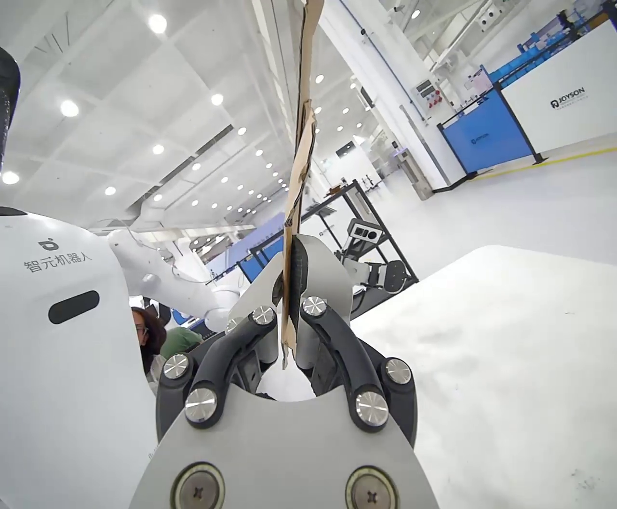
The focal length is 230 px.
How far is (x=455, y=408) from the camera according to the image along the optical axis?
0.328 meters

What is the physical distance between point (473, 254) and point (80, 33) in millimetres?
3456

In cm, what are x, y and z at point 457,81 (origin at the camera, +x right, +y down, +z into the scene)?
(267.4, -283.5, 364.4)

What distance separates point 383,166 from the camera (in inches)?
203.91

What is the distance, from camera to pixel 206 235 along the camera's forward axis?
553.7 cm

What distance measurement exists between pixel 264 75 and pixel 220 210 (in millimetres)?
3177

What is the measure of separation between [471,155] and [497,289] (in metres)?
4.012

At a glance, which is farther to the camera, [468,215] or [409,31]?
[409,31]

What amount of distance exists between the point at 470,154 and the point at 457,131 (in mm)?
407

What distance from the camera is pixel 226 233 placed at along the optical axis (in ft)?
18.449

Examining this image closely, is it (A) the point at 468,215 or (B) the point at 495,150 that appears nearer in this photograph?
(A) the point at 468,215

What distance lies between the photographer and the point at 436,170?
3719 mm

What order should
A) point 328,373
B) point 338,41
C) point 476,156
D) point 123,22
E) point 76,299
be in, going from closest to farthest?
1. point 328,373
2. point 76,299
3. point 123,22
4. point 338,41
5. point 476,156

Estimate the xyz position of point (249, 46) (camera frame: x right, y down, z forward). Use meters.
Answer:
(-0.701, -2.846, 3.089)

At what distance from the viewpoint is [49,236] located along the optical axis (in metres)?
0.265

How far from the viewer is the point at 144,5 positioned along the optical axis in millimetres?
1983

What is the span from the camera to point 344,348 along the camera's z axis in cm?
7.3
